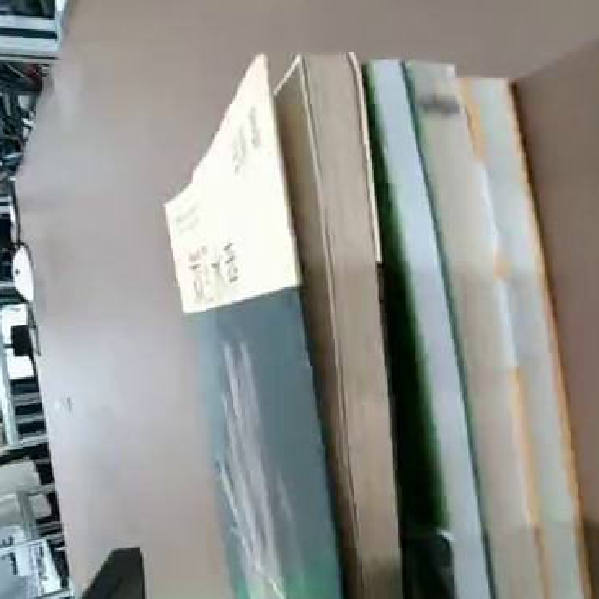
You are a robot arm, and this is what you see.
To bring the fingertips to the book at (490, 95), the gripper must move 2 inches to the right, 5 inches up and 1 inch forward.
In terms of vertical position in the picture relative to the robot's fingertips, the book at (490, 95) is further up.
